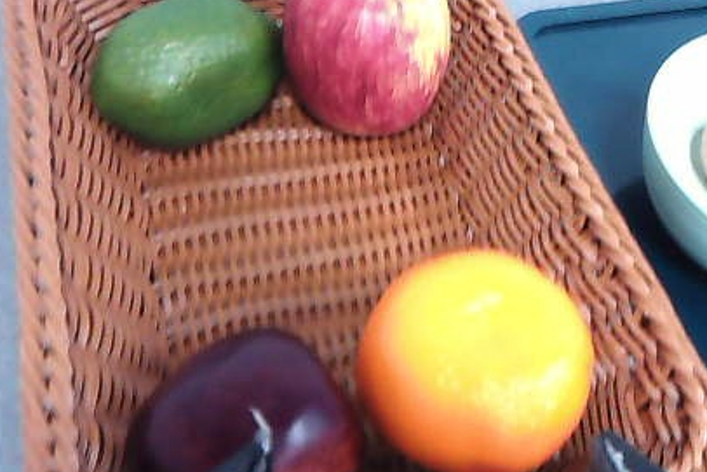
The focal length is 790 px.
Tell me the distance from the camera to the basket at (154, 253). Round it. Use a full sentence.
The camera is separated from the basket at (154, 253) by 31 cm.
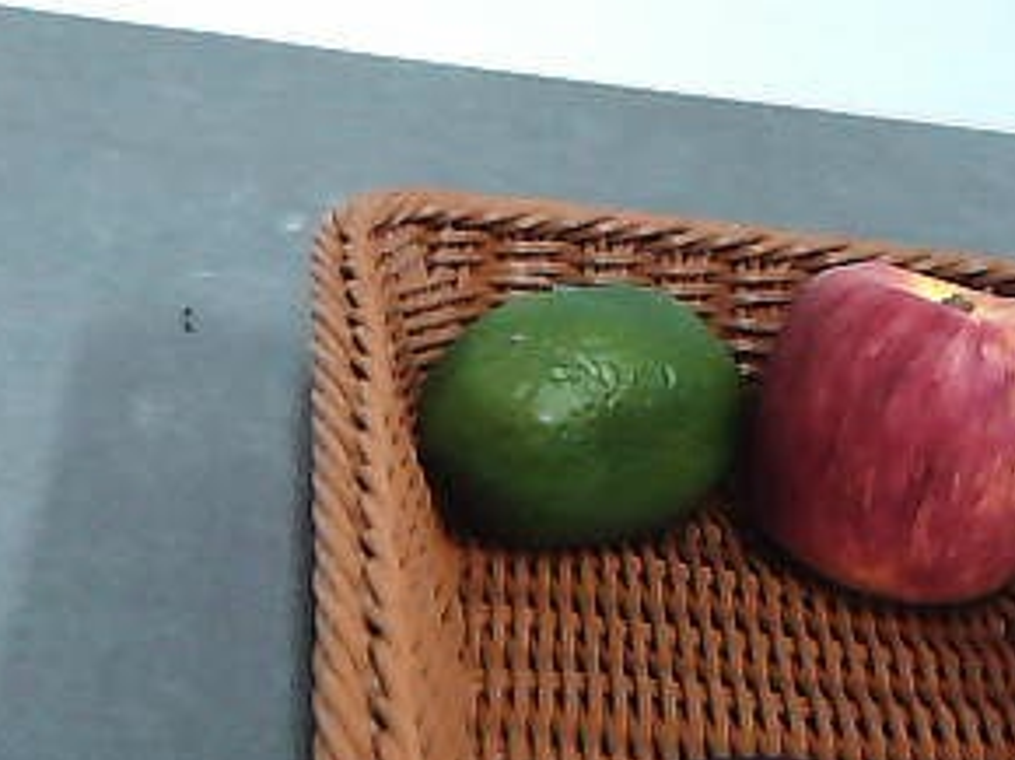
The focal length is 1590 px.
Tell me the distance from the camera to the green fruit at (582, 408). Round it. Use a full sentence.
The camera is separated from the green fruit at (582, 408) by 33 cm.
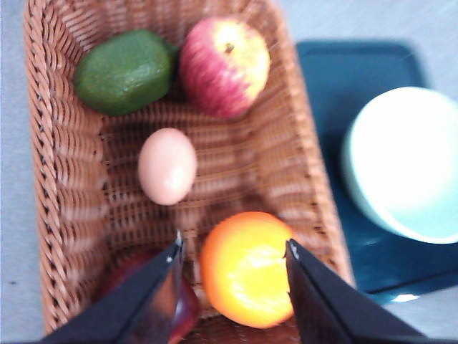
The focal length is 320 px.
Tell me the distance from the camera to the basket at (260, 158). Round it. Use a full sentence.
The camera is separated from the basket at (260, 158) by 29 cm.
